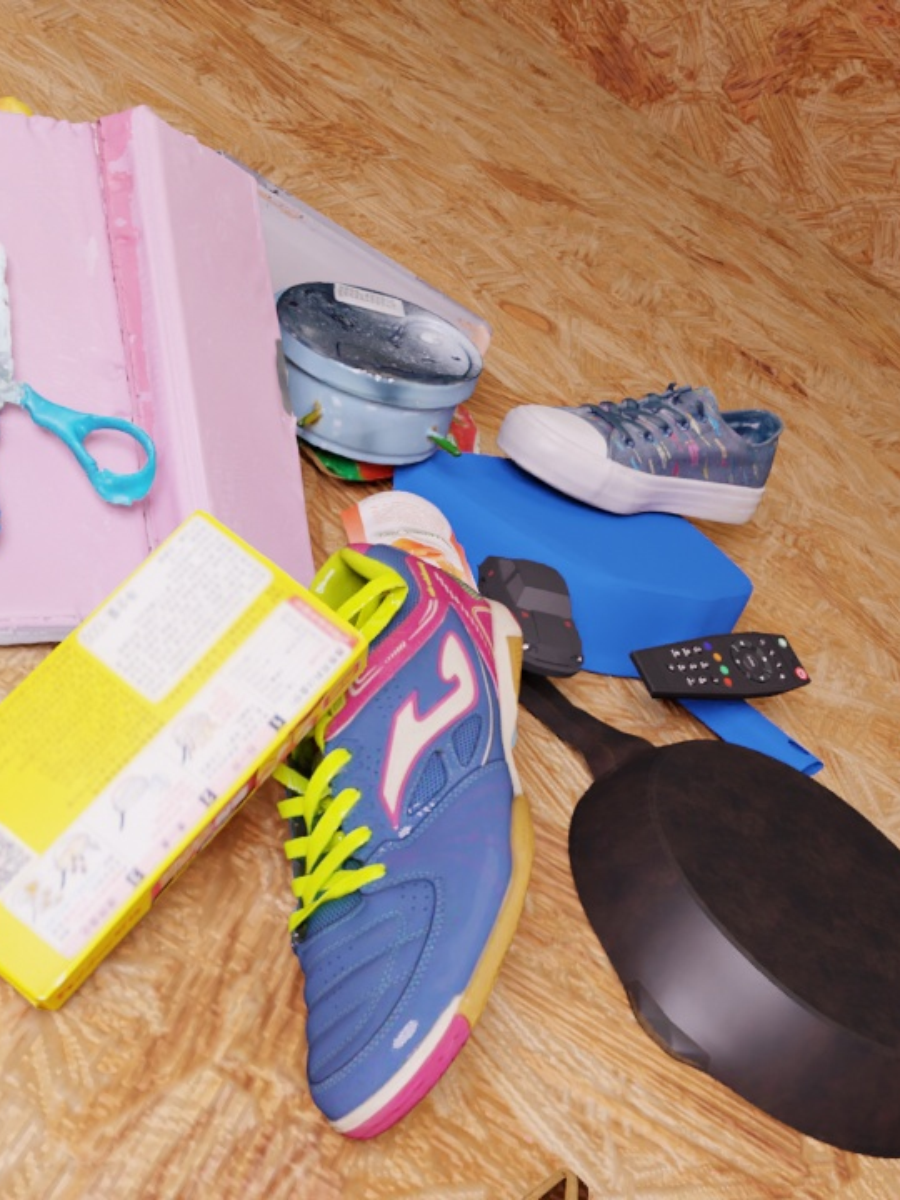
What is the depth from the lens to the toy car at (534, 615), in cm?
75.9
